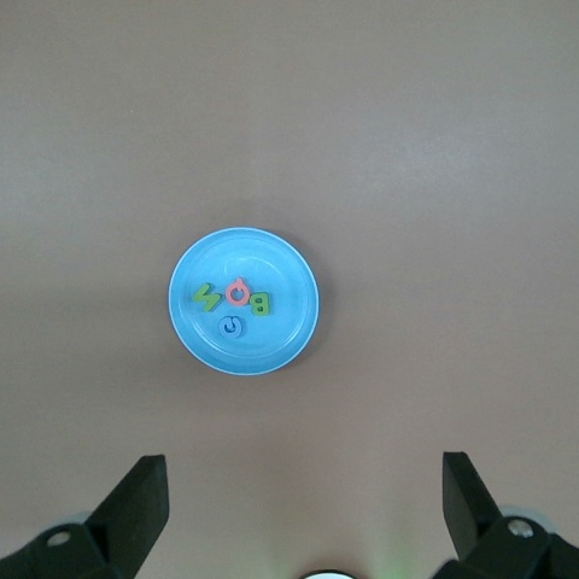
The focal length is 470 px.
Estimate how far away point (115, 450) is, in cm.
67.7
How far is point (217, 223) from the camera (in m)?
0.62
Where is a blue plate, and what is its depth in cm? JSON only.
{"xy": [243, 288], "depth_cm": 62.6}
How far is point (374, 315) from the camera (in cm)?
63.7
